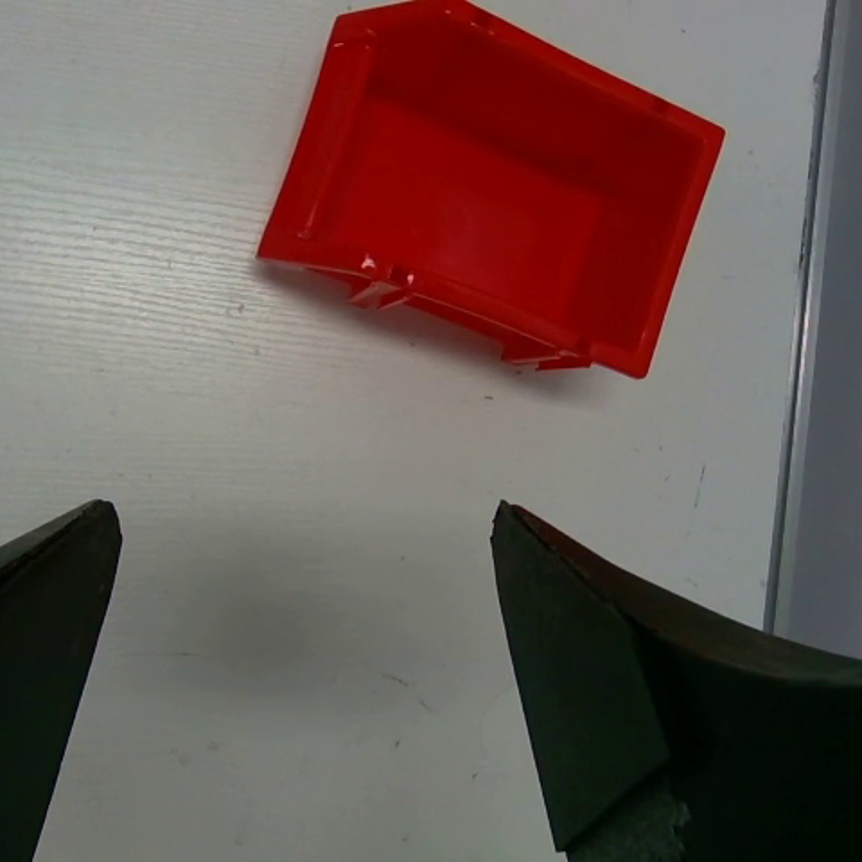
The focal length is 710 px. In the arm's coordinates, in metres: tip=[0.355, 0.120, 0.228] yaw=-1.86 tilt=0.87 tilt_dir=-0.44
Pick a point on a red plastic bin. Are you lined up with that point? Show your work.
Red plastic bin: at (480, 178)
Going straight down, the gripper lands at: (249, 461)
Offset right in the image: about 0.120 m
Offset up in the image: about 0.150 m
Image right, in the arm's axes = (cos(yaw), sin(yaw)) = (cos(-1.86), sin(-1.86)) = (-0.285, -0.958)
Image up, in the arm's axes = (-sin(yaw), cos(yaw)) = (0.958, -0.285)
Move = offset right * image right + offset up * image up = 0.120 * (-0.285, -0.958) + 0.150 * (0.958, -0.285) = (0.110, -0.158) m
Target = tip + move = (0.355, 0.120) + (0.110, -0.158) = (0.465, -0.038) m
Length of the move = sqrt(0.110^2 + (-0.158)^2) = 0.193 m
Lined up (within 0.02 m)? 0.193 >= 0.02, so no
